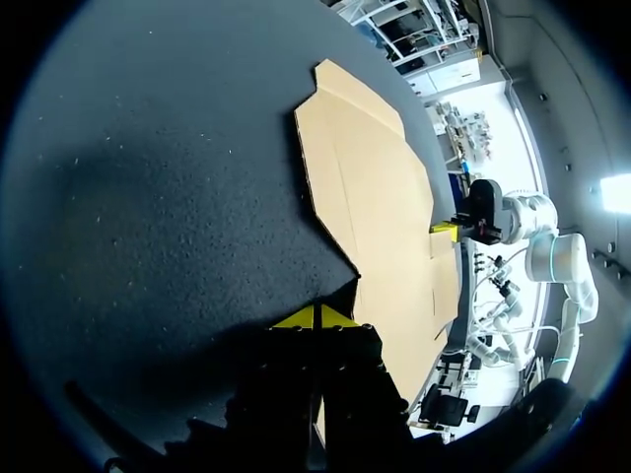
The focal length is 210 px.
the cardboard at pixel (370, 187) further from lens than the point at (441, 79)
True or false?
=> False.
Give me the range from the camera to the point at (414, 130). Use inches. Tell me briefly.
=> From where the picture was taken, the point at (414, 130) is about 12.8 inches away.
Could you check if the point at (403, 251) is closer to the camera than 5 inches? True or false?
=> False.
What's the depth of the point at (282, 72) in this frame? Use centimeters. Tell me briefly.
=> In this image, the depth of the point at (282, 72) is roughly 10.6 centimeters.
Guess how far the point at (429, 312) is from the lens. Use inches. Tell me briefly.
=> The camera sees the point at (429, 312) at a depth of 9.1 inches.
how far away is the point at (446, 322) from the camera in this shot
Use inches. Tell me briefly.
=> From the lens, the point at (446, 322) is about 11.1 inches away.
